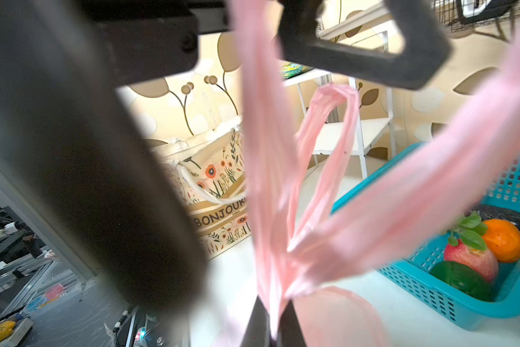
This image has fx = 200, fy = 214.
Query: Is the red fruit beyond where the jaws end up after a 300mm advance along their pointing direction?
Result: no
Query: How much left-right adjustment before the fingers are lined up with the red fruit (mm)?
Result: 299mm right
